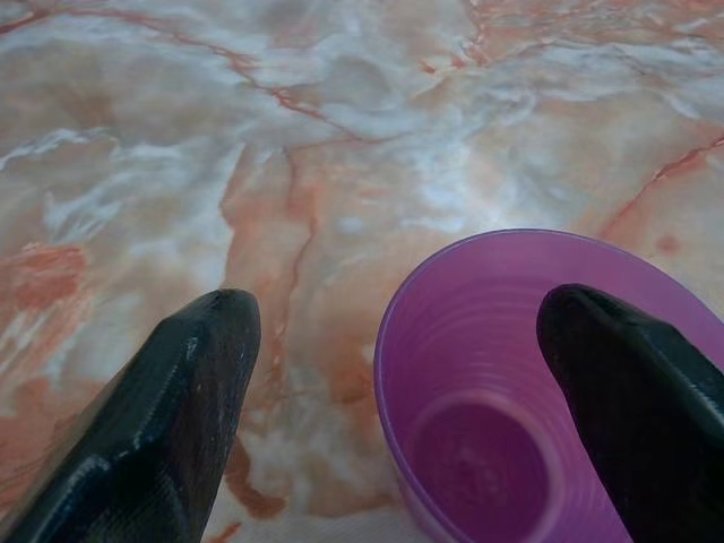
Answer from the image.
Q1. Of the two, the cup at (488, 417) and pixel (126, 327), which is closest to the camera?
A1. The cup at (488, 417), I think.

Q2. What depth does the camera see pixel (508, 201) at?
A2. I'd say 23.7 cm.

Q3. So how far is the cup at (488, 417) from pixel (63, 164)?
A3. roughly 26.0 cm

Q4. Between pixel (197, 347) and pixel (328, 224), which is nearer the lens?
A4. Should be pixel (197, 347).

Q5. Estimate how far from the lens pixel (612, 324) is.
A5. 7.7 cm, roughly.

